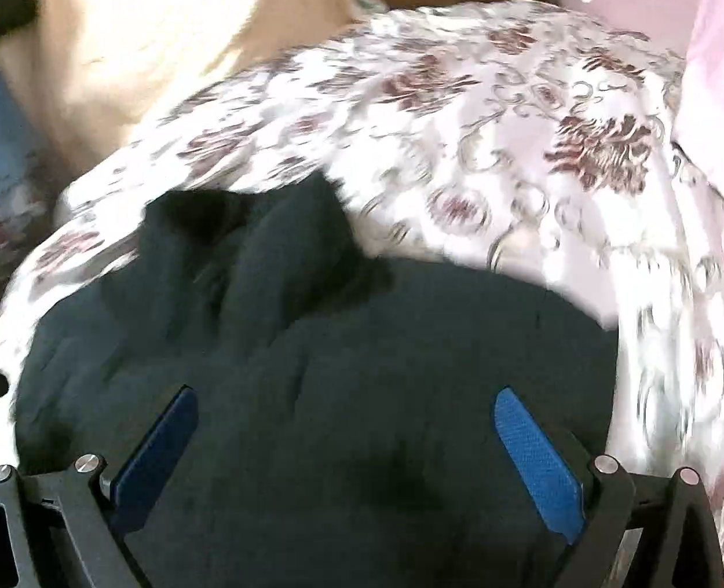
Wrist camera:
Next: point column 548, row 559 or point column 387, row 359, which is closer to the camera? point column 548, row 559
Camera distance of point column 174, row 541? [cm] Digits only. 14.1
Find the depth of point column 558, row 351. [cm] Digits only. 17.0
